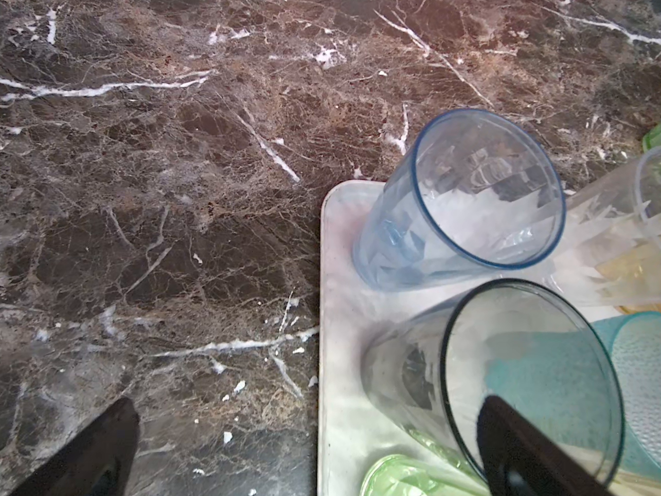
**Question:** Of the two, pixel (559, 416) and pixel (114, 432), which one is farther back?
**Answer:** pixel (559, 416)

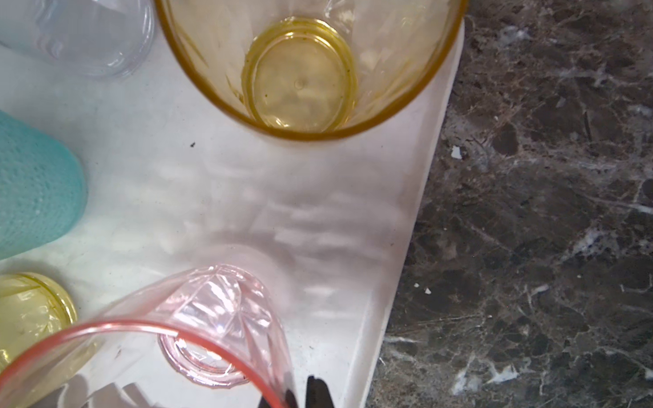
**Question:** Of the two, pixel (64, 41) and pixel (516, 326), which one is farther back?
**Answer:** pixel (516, 326)

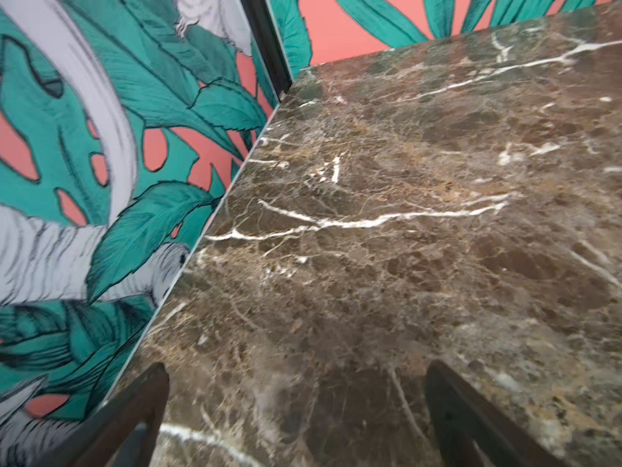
**Question:** Of the two, pixel (252, 401) and pixel (473, 385), which one is farther back?
**Answer:** pixel (252, 401)

